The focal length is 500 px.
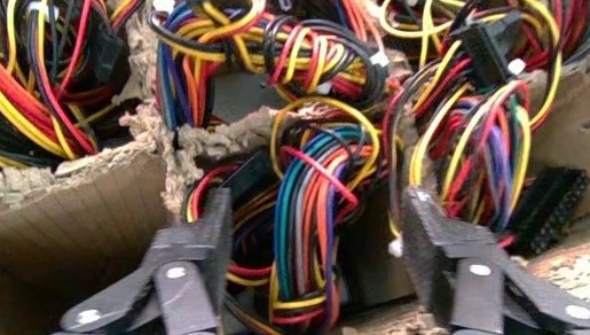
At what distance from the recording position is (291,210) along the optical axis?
0.543ft

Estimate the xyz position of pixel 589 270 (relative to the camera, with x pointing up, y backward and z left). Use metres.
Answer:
(-0.035, -0.172, -0.101)

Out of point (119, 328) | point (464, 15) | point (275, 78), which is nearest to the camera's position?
point (119, 328)

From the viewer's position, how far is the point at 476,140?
0.166m

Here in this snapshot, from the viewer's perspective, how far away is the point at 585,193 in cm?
23.6

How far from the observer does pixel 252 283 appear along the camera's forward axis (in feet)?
0.575

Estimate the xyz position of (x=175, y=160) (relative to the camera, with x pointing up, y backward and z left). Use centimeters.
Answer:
(0.2, -17.0, 4.1)

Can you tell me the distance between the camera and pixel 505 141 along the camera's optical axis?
16.7 centimetres

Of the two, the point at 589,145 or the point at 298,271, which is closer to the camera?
the point at 298,271

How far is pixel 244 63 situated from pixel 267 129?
0.033 metres

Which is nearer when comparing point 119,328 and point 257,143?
point 119,328

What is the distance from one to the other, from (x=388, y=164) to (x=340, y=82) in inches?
1.55

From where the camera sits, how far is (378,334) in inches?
6.10

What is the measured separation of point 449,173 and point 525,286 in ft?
0.212

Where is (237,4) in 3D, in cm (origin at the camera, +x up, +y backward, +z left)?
(4.6, -14.4, 1.6)

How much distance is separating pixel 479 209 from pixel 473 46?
0.224 feet

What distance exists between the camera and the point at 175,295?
104mm

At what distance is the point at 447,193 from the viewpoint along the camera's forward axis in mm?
170

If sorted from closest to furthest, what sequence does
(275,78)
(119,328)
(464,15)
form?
(119,328) < (275,78) < (464,15)

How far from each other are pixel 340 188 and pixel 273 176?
1.09 inches

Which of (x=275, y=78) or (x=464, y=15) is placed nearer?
(x=275, y=78)

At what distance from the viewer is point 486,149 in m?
0.166

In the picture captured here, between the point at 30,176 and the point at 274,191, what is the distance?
0.083 metres
